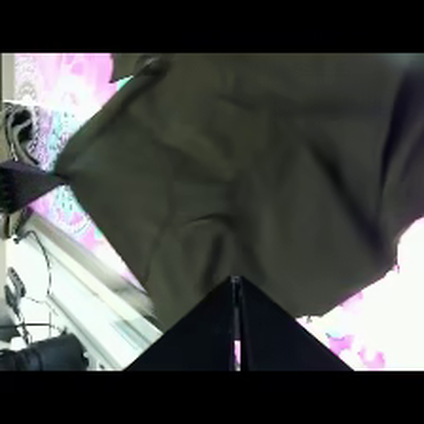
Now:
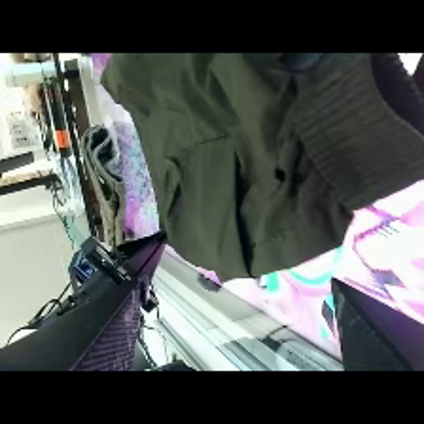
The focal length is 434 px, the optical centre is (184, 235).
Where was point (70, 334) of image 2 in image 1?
on the gripper
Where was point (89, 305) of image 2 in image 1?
on the gripper
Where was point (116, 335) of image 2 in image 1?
on the gripper
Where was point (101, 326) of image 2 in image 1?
on the gripper
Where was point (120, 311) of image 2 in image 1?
on the gripper
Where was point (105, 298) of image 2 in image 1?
on the gripper
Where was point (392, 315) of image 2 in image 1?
on the gripper
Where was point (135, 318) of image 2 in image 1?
on the gripper
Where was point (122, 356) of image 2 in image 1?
on the gripper
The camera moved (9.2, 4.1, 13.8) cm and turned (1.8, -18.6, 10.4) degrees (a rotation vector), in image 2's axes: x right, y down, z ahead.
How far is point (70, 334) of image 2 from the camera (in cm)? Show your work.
Same point in image 1: it moves with the camera, so can't triangulate
Depth ≈ 11.6 cm
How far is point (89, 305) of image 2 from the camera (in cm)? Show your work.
Same point in image 1: it moves with the camera, so can't triangulate
Depth ≈ 13.6 cm
